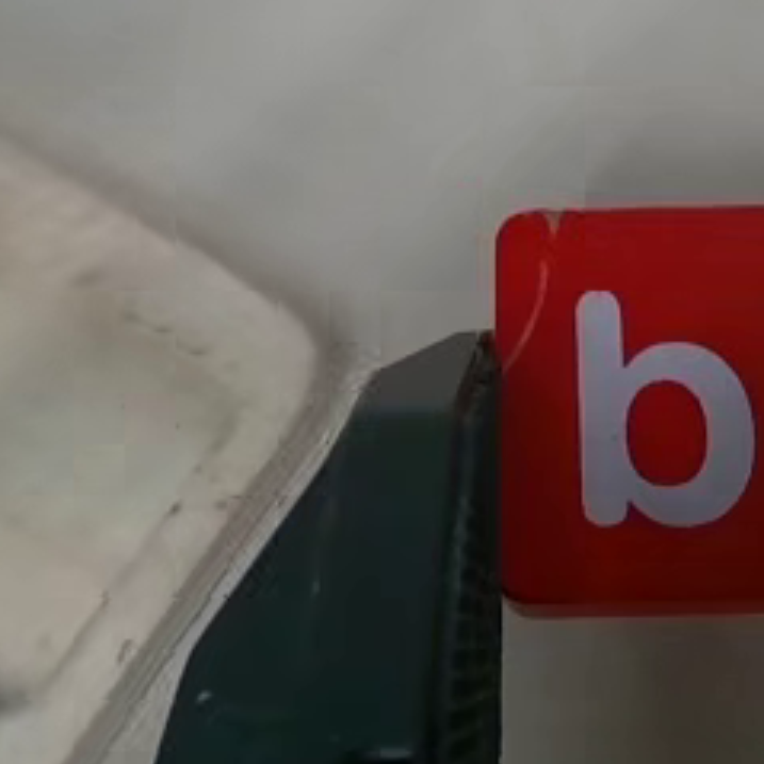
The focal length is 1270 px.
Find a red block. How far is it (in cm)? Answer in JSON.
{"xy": [701, 401], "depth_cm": 9.1}
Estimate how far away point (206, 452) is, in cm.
11.3
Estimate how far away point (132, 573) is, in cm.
10.7
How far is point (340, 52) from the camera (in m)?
0.133
